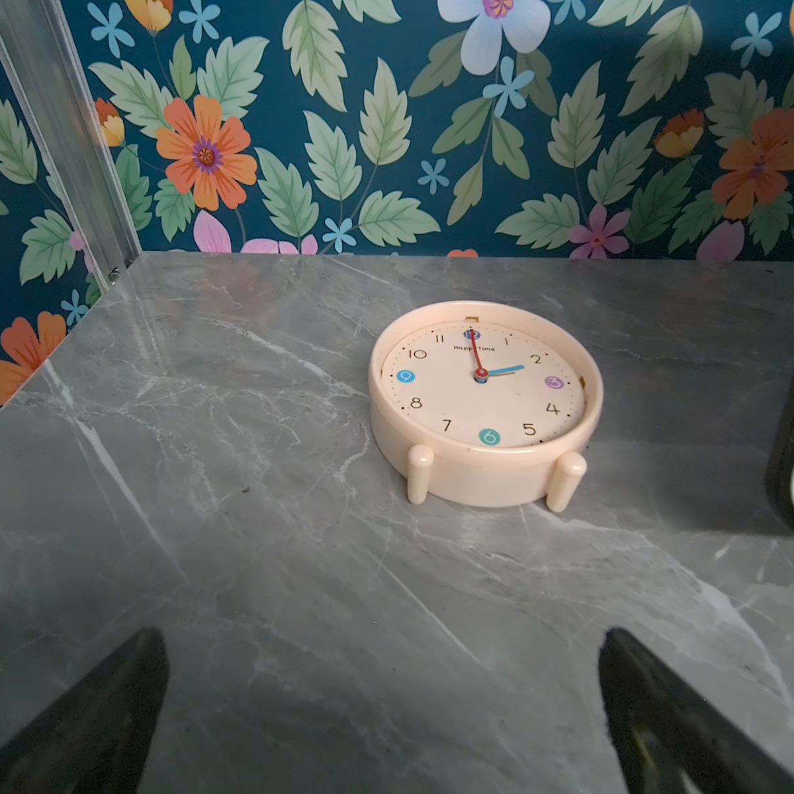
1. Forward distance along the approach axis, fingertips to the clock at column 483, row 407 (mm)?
139
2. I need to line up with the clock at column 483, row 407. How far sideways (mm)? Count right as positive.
+48
